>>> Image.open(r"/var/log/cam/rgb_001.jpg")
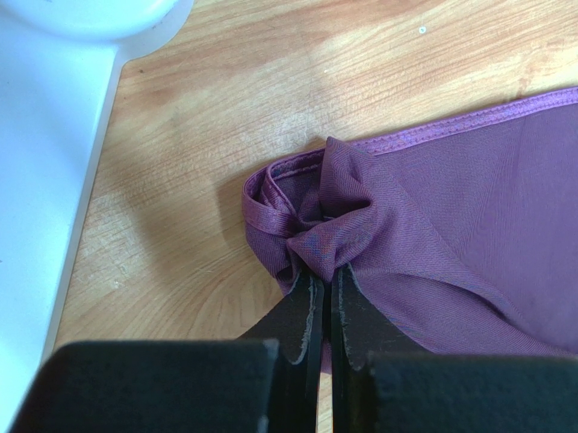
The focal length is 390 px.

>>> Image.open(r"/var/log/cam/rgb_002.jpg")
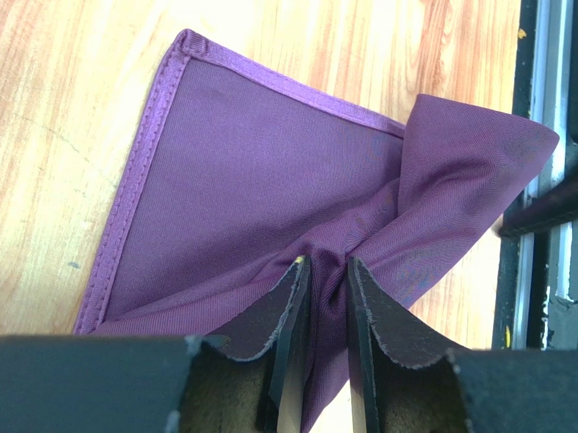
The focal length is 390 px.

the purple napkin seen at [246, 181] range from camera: 16 centimeters
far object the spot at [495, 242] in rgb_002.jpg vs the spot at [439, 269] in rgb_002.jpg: the spot at [495, 242] in rgb_002.jpg
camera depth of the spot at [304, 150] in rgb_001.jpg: 15 centimeters
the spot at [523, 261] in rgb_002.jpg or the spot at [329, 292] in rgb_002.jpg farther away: the spot at [523, 261] in rgb_002.jpg
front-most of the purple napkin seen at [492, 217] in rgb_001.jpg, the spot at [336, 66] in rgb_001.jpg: the spot at [336, 66] in rgb_001.jpg
